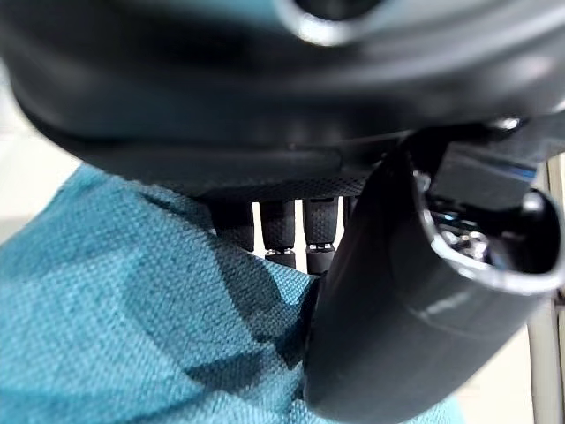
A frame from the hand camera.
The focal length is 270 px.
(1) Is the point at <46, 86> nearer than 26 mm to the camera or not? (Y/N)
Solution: N
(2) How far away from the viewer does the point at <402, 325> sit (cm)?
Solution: 6.1 cm
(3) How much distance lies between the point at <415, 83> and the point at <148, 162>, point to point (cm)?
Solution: 5.9 cm
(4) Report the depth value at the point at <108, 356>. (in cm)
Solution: 7.0 cm
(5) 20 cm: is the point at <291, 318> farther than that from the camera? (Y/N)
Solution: N
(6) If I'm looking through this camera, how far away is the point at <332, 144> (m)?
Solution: 0.060 m
